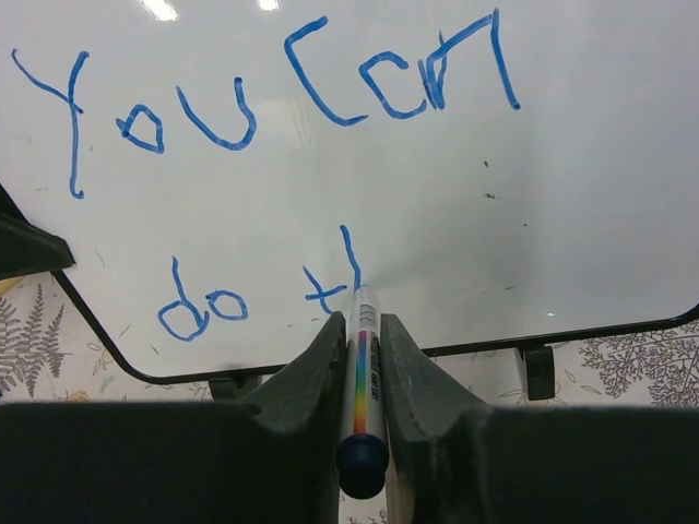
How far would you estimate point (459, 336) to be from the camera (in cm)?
23.0

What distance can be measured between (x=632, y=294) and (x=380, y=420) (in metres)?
0.166

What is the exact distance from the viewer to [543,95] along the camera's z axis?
0.166 metres

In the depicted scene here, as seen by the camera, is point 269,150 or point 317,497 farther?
point 269,150

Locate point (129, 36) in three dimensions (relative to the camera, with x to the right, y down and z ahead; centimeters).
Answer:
(-7.7, -7.9, 16.9)

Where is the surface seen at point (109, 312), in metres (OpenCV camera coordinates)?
(-0.124, 0.026, 0.248)

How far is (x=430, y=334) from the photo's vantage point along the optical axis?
9.09 inches

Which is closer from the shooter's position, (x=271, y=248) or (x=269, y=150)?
(x=269, y=150)

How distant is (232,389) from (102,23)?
17.0cm

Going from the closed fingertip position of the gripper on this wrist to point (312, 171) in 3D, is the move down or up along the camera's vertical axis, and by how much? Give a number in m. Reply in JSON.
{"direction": "up", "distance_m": 0.057}

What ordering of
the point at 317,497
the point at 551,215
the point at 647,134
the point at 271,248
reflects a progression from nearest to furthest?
the point at 317,497 → the point at 647,134 → the point at 551,215 → the point at 271,248

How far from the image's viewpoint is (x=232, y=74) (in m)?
0.173

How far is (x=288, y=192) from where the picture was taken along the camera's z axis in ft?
0.651

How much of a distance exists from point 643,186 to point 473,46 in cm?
8.8

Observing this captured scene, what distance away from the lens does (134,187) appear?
20.5 cm

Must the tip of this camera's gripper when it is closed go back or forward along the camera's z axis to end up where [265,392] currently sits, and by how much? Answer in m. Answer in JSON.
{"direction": "back", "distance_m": 0.064}

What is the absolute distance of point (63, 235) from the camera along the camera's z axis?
0.224 meters

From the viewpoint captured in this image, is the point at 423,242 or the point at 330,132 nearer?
the point at 330,132

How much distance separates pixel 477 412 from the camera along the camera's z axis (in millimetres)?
38

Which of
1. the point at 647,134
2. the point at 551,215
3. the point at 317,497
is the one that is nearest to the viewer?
the point at 317,497

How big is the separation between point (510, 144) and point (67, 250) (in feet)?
0.673

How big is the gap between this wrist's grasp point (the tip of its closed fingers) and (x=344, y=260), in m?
0.068

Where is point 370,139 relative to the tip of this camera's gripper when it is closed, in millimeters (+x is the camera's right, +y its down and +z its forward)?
(3, -67, 33)

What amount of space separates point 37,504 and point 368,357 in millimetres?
94

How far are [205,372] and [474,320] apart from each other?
0.148 meters

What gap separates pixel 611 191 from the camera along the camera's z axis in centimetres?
18.2

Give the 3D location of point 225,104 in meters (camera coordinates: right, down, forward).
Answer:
(-0.046, -0.059, 0.180)
